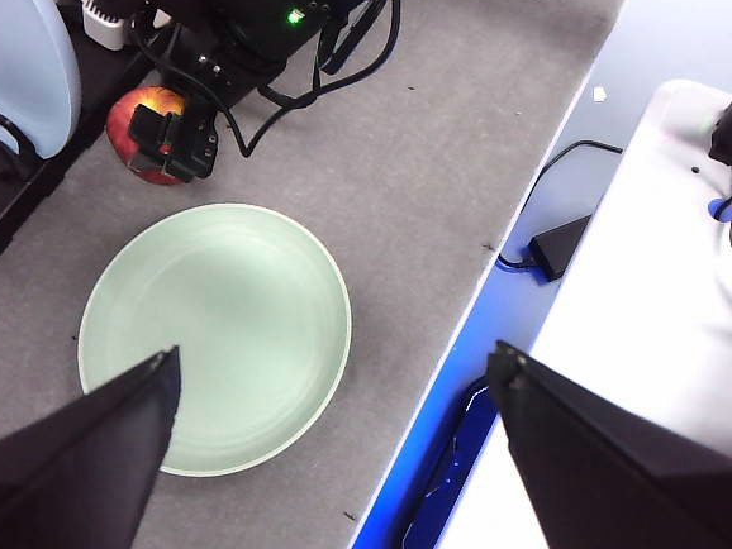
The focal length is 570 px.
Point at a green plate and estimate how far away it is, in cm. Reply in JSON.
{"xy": [229, 282], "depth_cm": 45.3}
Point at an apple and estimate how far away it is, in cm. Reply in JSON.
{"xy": [165, 100], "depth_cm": 45.0}
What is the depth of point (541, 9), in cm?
53.1
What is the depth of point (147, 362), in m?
0.120
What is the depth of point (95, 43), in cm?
54.9
